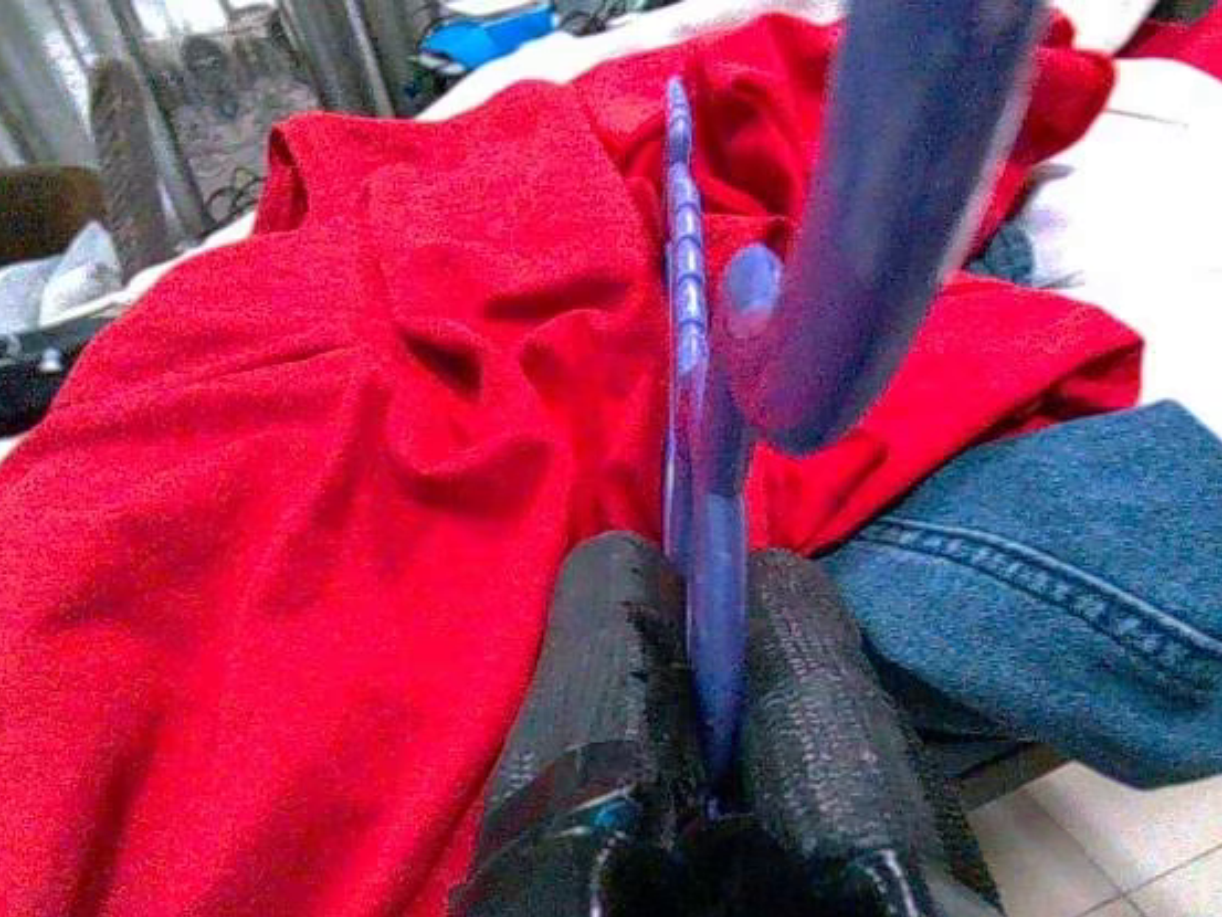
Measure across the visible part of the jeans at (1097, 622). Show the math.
Physical size ≈ 7.3 cm
Endpoints: (1045, 431), (1142, 787)
Apparent size = sqrt((1142 - 1045)^2 + (787 - 431)^2) = 369 px
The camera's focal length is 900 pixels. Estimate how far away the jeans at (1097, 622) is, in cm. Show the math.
Distance from the camera = focal length * physical size / apparent size = 900 * 7.3 / 369 = 17.8 cm
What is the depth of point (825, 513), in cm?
19.3
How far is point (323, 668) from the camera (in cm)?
16.7
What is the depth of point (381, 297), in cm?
23.9
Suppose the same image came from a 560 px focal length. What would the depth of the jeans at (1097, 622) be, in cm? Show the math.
Distance from the camera = focal length * physical size / apparent size = 560 * 7.3 / 369 = 11.1 cm
